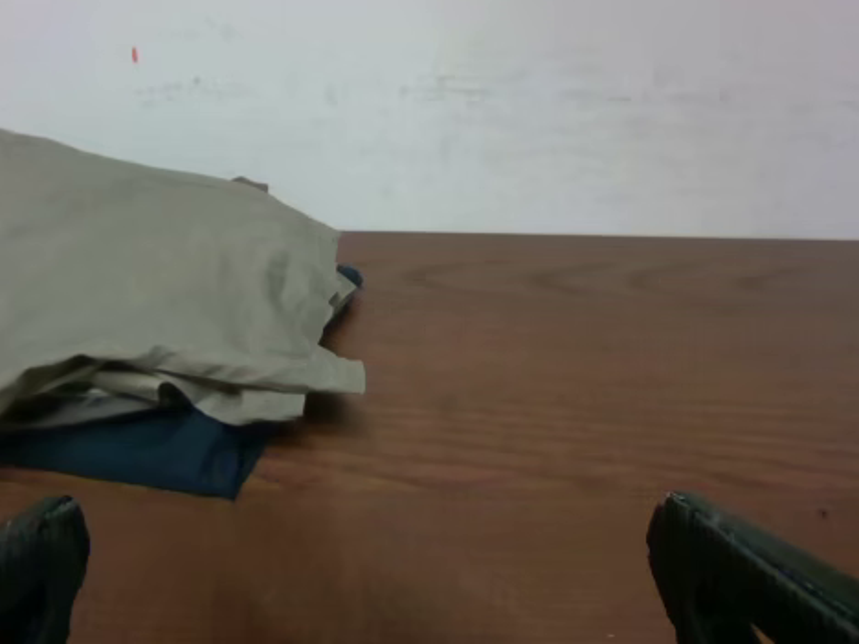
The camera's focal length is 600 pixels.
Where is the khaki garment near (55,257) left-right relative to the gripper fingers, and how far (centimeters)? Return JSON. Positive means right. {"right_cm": -18.5}
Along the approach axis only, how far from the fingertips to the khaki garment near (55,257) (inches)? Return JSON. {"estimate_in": 10.1}
